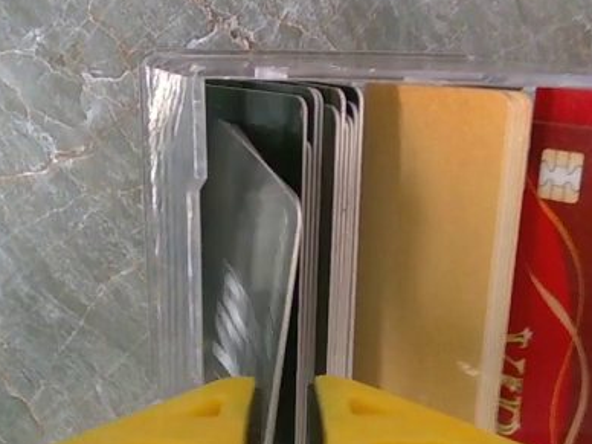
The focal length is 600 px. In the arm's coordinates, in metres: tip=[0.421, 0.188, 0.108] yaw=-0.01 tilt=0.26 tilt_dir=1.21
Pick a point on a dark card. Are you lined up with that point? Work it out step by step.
Dark card: at (257, 276)
Where the gripper would land: (273, 313)
Offset right in the picture: about -0.003 m
Offset up in the picture: about 0.007 m
Picture right, in the arm's axes = (cos(yaw), sin(yaw)) = (cos(-0.01), sin(-0.01)) = (1.000, -0.010)
Picture up, in the arm's axes = (-sin(yaw), cos(yaw)) = (0.010, 1.000)
Move = offset right * picture right + offset up * picture up = -0.003 * (1.000, -0.010) + 0.007 * (0.010, 1.000) = (-0.003, 0.007) m
Target = tip + move = (0.421, 0.188) + (-0.003, 0.007) = (0.418, 0.195) m
Length of the move = sqrt((-0.003)^2 + 0.007^2) = 0.008 m
Lined up (within 0.02 m)? 0.008 < 0.02, so yes
